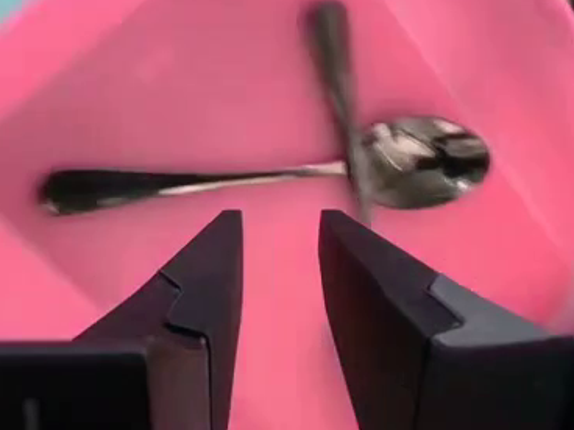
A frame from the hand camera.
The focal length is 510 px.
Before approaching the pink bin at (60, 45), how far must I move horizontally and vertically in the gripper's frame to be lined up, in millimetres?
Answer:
Shift 75 millimetres to the left and 29 millimetres up.
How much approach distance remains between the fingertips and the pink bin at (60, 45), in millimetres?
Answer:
Close to 84 millimetres.
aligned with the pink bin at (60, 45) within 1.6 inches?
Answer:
no
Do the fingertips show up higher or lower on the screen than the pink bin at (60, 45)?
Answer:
The fingertips are lower in the frame.
